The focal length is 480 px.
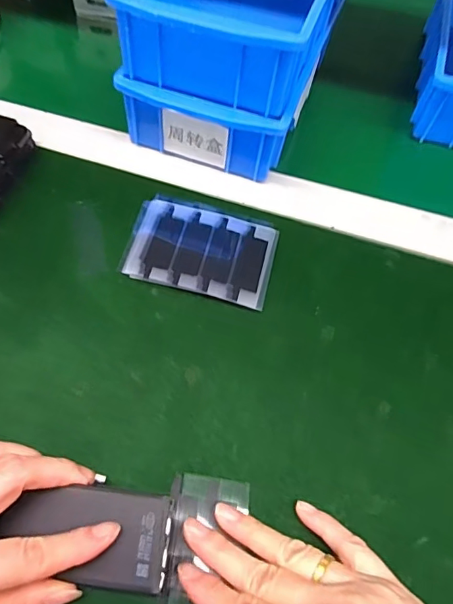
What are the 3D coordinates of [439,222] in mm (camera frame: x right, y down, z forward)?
(161, -62, 387)

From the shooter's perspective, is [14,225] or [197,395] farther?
[14,225]

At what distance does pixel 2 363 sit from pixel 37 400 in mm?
35

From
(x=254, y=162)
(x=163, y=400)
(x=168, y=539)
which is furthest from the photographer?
(x=254, y=162)

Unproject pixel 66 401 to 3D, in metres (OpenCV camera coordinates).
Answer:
(-0.098, 0.061, 0.293)

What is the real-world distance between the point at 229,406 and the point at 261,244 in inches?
4.69

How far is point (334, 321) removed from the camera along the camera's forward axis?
34.1 cm

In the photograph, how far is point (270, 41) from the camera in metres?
0.290

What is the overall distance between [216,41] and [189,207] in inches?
4.65

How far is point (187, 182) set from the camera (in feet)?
1.293

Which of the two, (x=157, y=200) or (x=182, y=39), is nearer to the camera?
(x=182, y=39)

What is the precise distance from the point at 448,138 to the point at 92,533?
15.71 inches

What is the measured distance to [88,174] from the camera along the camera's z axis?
382 millimetres

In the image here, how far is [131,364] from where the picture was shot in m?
0.308

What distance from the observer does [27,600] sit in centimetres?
22.9

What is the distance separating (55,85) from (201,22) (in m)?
0.370

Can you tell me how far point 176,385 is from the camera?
306 millimetres

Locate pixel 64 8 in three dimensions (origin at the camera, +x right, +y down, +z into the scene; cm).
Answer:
(-18.9, -34.4, 52.8)

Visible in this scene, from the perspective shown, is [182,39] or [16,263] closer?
[182,39]

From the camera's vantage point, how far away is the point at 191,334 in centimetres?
32.3

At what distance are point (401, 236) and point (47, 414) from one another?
282mm

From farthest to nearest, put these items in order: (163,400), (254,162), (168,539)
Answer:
1. (254,162)
2. (163,400)
3. (168,539)

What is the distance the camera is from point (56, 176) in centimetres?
37.5
